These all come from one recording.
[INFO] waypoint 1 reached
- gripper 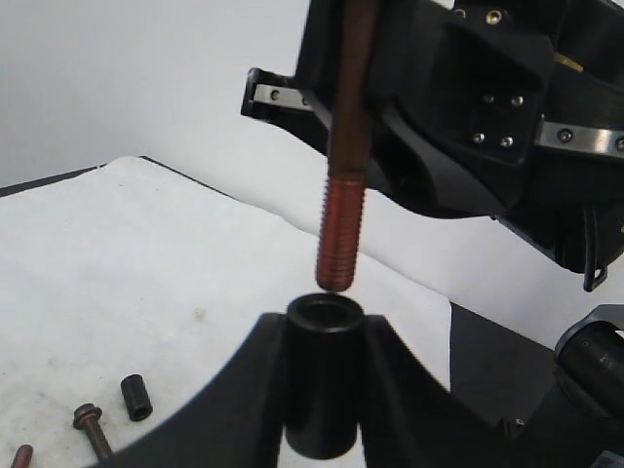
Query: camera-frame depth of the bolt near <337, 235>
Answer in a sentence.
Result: I'd estimate 105 mm.
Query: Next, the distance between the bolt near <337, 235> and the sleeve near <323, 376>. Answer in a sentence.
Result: I'd say 30 mm.
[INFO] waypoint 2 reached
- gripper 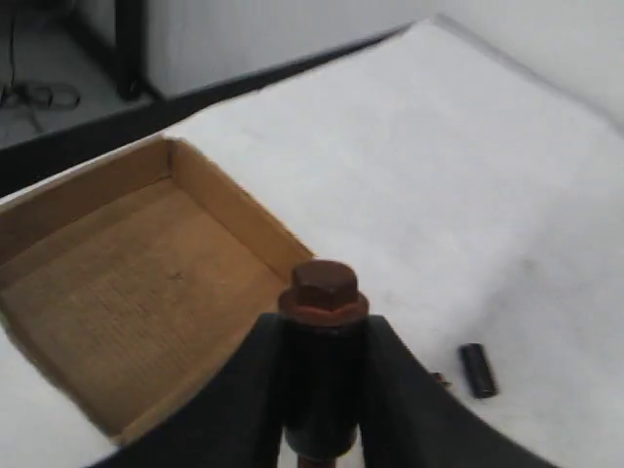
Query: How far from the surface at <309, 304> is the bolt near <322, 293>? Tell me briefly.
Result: Straight line: 5 mm.
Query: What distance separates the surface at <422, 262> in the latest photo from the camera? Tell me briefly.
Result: Looks like 410 mm.
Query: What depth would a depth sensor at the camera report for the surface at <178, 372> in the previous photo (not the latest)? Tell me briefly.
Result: Estimated at 436 mm.
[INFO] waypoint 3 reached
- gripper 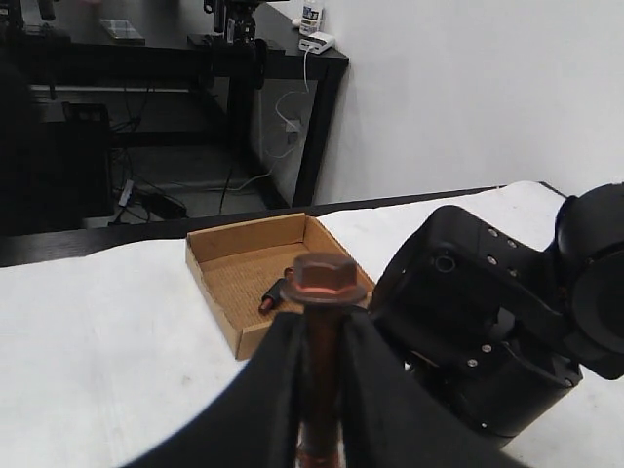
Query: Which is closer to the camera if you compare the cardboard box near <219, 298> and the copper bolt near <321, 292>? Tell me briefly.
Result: Should be the copper bolt.
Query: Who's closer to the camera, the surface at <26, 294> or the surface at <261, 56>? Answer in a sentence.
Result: That's the surface at <26, 294>.
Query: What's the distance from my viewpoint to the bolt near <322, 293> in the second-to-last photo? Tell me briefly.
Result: 102 mm from the camera.
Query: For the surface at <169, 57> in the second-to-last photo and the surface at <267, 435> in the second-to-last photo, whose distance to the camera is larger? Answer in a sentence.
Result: My answer is the surface at <169, 57> in the second-to-last photo.
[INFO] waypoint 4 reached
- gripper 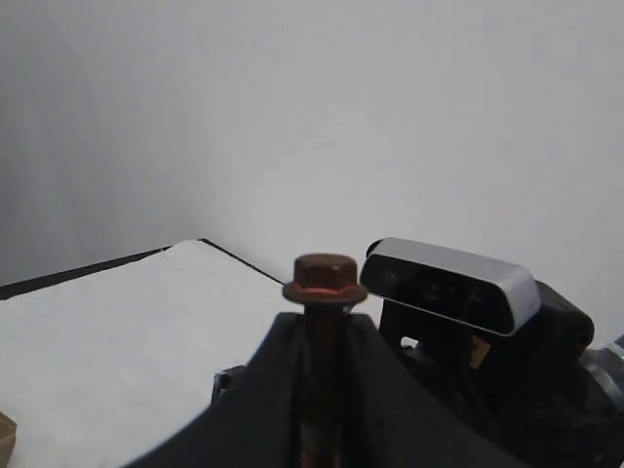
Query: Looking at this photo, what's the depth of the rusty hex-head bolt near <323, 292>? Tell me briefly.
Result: Somewhere near 110 mm.
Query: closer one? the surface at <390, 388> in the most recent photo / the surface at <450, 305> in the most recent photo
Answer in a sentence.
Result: That's the surface at <390, 388> in the most recent photo.
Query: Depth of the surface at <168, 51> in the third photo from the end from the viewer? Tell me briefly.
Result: Looks like 1346 mm.
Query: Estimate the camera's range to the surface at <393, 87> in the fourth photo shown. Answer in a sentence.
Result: It's about 708 mm away.
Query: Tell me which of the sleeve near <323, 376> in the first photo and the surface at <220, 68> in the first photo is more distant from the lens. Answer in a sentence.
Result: The surface at <220, 68> in the first photo is the more distant one.
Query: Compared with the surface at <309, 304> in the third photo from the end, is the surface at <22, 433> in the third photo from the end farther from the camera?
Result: yep
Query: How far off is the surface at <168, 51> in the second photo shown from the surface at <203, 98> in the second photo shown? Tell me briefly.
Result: About 980 mm apart.
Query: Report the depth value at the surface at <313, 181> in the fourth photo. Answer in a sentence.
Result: That's 787 mm.
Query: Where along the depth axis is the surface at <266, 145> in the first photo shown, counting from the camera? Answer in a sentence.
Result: It's about 789 mm away.
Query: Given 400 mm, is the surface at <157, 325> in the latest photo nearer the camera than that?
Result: nope
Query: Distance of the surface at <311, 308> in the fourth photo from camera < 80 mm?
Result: nope
